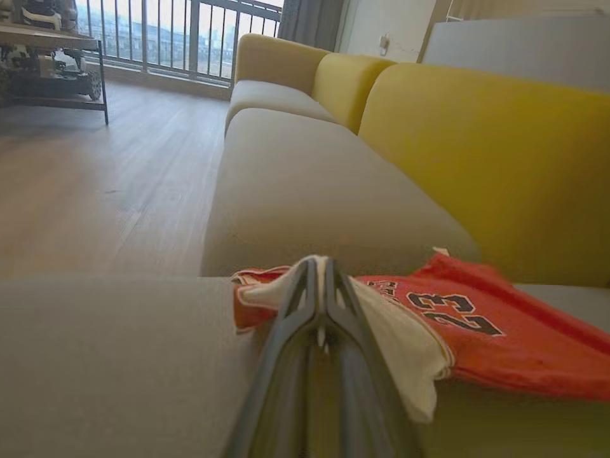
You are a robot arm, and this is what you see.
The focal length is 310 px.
What depth does the camera see the surface at (374, 81) at?
A. 157.3 cm
B. 294.5 cm
C. 44.9 cm
D. 84.0 cm
=> A
What depth does the camera see the low table at (8, 58) at?
A. 149.3 cm
B. 212.5 cm
=> B
What depth does the camera see the surface at (594, 315) at?
A. 194.3 cm
B. 42.2 cm
C. 90.5 cm
=> B
What depth does the camera see the surface at (274, 56) at?
A. 161.2 cm
B. 250.6 cm
=> B
What depth does the camera see the surface at (356, 346) at?
A. 5.0 cm
B. 2.3 cm
C. 7.3 cm
D. 3.4 cm
=> C
